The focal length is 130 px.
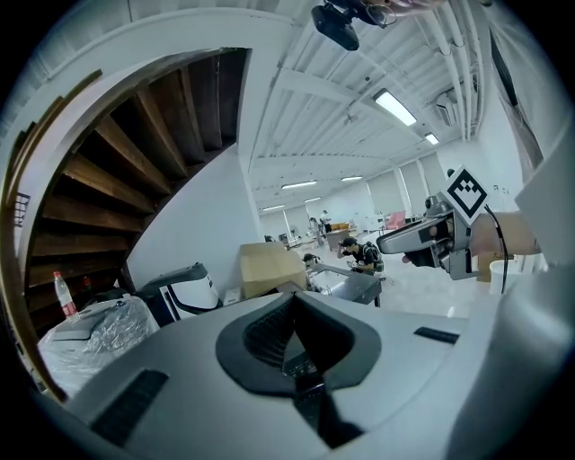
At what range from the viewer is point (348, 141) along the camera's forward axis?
97.98 inches

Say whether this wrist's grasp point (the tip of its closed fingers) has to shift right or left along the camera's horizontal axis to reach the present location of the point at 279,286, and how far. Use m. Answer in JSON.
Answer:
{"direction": "left", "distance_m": 0.070}

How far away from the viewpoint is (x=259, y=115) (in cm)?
112.3

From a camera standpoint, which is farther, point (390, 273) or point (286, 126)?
point (390, 273)

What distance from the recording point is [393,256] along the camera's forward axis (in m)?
2.97

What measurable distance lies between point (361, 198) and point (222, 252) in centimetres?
536.6

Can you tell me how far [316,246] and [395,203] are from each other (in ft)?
12.01

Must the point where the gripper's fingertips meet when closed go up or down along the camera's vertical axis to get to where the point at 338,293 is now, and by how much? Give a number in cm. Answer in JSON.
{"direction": "down", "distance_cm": 48.5}

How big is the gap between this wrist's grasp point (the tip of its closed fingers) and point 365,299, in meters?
1.10

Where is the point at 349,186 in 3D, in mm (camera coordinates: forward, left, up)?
(5304, -2551, 1750)

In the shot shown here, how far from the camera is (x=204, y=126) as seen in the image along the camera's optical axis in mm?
1011

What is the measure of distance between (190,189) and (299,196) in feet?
14.31

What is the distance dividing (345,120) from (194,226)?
2240 millimetres

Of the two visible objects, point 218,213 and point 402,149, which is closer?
point 218,213

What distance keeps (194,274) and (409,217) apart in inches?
245.38

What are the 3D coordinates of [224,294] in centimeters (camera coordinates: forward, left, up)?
(146.2, 79.6, -81.3)

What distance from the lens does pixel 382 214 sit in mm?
4918

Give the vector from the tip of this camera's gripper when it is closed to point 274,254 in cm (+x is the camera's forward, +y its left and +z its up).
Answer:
(115.4, 15.0, -20.3)

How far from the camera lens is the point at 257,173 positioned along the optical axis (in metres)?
3.01

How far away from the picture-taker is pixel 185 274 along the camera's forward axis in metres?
0.95

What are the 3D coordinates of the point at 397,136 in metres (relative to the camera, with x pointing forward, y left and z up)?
(2.351, -2.589, 2.202)

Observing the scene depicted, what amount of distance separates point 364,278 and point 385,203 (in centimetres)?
509.0

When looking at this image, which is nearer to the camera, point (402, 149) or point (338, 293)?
point (338, 293)

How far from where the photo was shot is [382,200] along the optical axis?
190.92 inches

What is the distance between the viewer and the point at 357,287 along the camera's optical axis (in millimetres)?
1009

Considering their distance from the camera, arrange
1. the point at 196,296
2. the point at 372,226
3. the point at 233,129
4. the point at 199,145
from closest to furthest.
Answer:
the point at 196,296 → the point at 199,145 → the point at 233,129 → the point at 372,226

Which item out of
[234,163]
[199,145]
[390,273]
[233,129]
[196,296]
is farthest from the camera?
[390,273]
